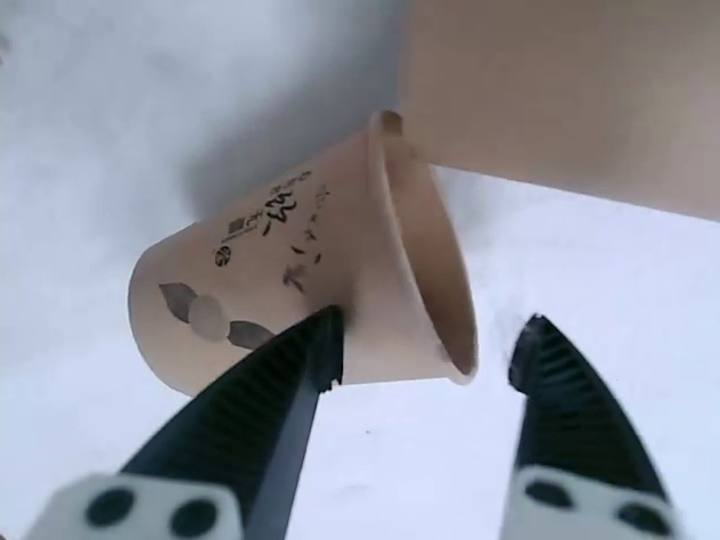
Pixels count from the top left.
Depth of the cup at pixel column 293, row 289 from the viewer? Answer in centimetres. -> 14.4 cm.
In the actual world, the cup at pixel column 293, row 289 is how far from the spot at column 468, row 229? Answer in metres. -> 0.088 m.
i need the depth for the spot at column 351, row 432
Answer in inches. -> 10.0 in.
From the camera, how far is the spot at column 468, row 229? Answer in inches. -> 8.0 in.
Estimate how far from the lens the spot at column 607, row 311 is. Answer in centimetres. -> 22.1 cm.
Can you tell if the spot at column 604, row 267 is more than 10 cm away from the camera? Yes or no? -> Yes.
